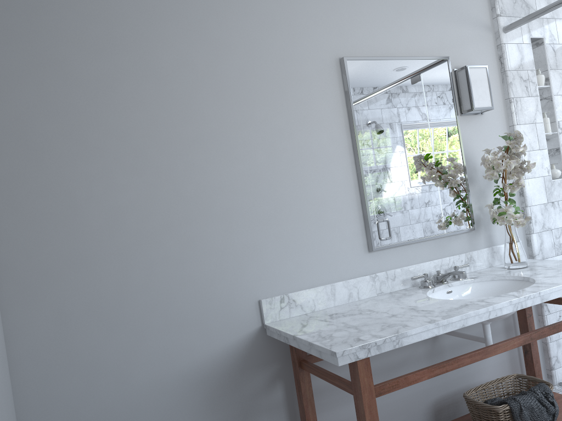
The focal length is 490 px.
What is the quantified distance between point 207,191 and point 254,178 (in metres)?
0.23

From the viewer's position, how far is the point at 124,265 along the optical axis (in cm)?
195

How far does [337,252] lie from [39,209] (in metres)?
1.31

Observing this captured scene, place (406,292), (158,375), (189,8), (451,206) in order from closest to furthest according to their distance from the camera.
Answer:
(158,375) → (189,8) → (406,292) → (451,206)

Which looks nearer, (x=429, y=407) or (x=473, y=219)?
(x=429, y=407)

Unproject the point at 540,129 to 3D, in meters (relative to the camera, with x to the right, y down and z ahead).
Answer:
(3.01, -0.95, 5.65)

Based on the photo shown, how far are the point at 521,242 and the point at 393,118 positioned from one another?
44.3 inches

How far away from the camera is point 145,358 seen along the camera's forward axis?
1964mm

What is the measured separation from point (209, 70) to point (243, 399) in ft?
4.77

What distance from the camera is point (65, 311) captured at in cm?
186

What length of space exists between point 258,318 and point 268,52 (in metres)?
1.23

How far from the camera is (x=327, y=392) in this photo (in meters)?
2.29

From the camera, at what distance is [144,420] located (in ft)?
6.39

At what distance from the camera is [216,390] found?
207cm

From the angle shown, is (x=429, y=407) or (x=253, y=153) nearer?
(x=253, y=153)

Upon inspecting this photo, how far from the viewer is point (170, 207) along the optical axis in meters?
2.05

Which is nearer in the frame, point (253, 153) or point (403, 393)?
point (253, 153)

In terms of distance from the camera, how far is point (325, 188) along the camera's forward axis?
7.73ft

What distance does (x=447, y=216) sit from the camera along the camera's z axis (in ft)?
8.59

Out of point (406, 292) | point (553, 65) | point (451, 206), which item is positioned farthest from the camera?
point (553, 65)

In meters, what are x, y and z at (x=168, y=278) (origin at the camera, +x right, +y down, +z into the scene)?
(-0.47, 0.28, 2.02)

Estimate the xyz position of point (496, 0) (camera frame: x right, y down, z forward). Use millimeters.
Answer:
(1266, -1237, 2861)

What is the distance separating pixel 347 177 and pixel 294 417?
1154mm
